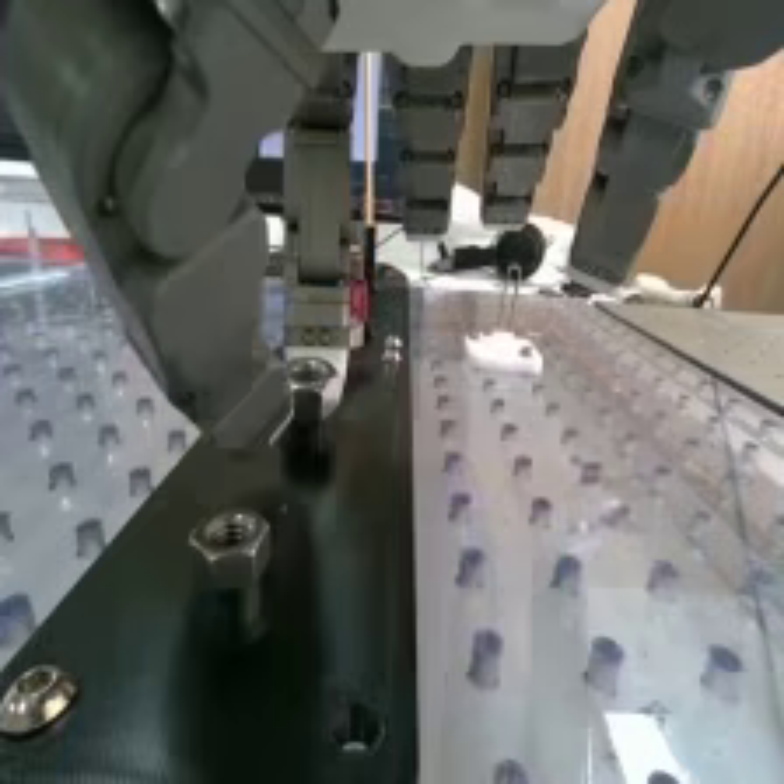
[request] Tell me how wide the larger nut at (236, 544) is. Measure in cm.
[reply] About 1.3 centimeters.
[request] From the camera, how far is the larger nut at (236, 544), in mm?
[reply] Looks like 85 millimeters.
